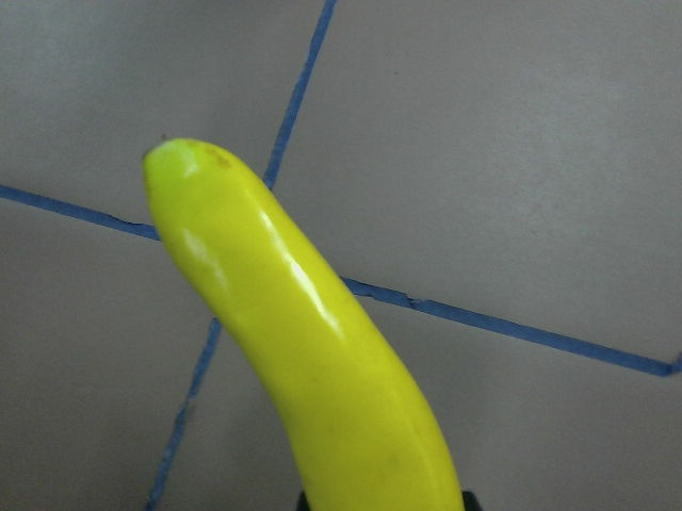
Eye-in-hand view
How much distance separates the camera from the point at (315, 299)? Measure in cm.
13.3 cm
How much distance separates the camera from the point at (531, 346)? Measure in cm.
33.9 cm
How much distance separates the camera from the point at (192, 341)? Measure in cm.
35.2 cm
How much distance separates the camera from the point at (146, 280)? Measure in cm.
36.8 cm
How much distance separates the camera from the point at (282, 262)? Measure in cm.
13.6 cm
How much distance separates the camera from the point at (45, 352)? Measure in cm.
35.5 cm
